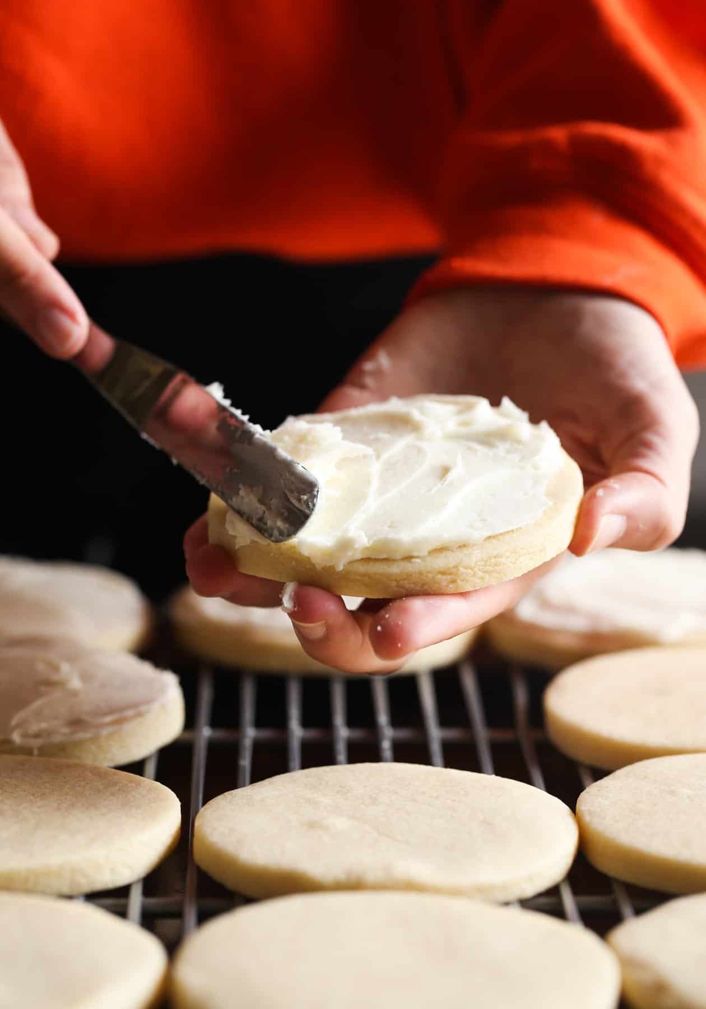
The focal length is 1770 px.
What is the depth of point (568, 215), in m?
0.407
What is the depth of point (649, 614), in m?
0.425
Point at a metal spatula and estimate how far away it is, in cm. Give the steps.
Pixel: (201, 436)
Opposite edges: (87, 343), (307, 521)
Apparent size = √((307 − 87)² + (521 − 343)²) = 283 px
Actual size ≈ 5.5 cm
Distance from the camera = focal length × actual size / apparent size = 1770 × 5.5 / 283 = 34.4 cm
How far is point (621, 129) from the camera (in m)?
0.403
